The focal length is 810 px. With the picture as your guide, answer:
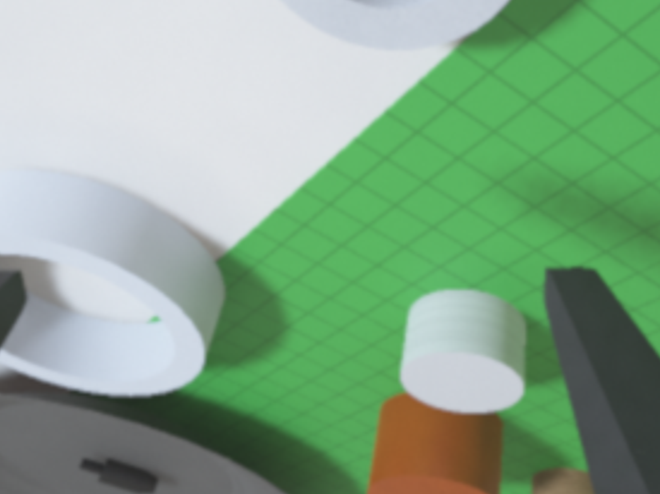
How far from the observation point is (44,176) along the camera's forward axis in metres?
0.247

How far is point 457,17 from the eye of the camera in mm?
154

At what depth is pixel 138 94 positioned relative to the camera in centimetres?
21.6

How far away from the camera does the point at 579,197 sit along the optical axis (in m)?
0.215

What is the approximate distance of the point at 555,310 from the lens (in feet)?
0.366

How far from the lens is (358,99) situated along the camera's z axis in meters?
0.202

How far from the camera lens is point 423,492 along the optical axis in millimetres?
309

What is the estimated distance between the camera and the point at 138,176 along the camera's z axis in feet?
0.801
